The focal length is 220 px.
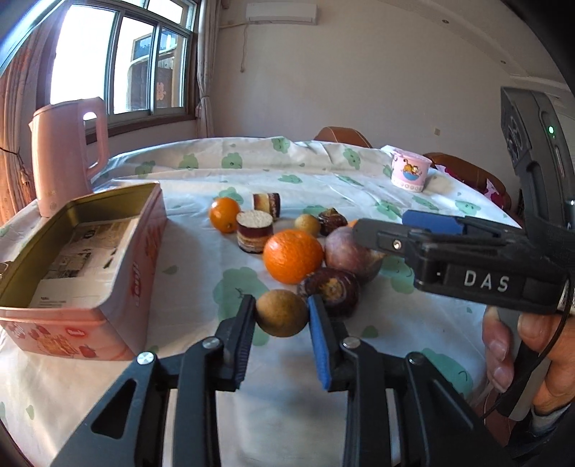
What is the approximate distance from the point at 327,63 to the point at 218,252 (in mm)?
2661

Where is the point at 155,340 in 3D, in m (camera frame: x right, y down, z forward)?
(-0.080, 0.060, 0.114)

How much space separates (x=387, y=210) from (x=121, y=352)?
344 millimetres

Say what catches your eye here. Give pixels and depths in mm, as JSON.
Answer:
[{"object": "small tan round fruit", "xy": [282, 312], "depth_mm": 103}, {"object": "dark wrinkled fruit", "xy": [332, 291], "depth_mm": 132}, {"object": "open pink tin", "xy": [136, 247], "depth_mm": 131}]

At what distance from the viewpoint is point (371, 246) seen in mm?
126

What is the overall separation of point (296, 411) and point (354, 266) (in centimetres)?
10.0

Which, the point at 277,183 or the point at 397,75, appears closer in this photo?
the point at 277,183

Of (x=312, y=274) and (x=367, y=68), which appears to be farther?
(x=367, y=68)

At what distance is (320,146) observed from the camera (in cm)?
48.4

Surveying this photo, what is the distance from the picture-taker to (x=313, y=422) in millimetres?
83

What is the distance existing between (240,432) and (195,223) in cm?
21.1

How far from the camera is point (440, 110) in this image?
1.864m

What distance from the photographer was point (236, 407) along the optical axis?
0.088 meters

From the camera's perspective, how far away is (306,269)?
15.3 centimetres

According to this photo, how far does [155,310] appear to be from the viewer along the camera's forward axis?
134 millimetres

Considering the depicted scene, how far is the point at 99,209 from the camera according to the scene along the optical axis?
0.212 m

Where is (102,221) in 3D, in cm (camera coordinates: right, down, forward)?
(-23.8, -3.3, 22.1)
